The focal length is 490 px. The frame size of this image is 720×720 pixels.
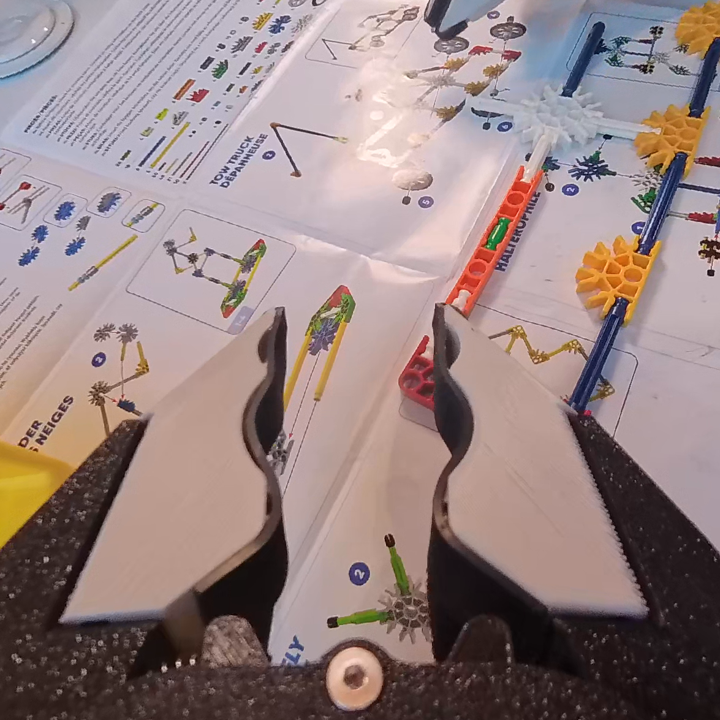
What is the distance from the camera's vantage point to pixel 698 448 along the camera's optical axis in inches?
6.12

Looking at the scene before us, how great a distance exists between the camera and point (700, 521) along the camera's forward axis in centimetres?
14.6

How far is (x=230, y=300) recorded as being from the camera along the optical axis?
0.219 metres

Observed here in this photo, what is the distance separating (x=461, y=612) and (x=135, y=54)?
36.9 cm

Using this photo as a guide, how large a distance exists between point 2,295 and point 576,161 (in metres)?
0.277

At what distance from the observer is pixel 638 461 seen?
0.515 ft

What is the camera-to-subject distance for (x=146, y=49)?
1.042 feet

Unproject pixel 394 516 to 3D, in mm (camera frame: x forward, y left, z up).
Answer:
(165, -12, -53)

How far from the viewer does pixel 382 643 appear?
0.148 metres

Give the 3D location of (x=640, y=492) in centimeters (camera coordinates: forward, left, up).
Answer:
(7.8, -4.5, -2.1)

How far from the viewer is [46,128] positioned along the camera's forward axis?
30.1 centimetres

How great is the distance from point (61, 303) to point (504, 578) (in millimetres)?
240

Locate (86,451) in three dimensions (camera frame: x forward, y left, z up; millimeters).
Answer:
(198, 109, -37)

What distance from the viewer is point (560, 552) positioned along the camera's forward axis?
0.226 feet

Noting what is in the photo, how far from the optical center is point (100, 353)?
0.218m
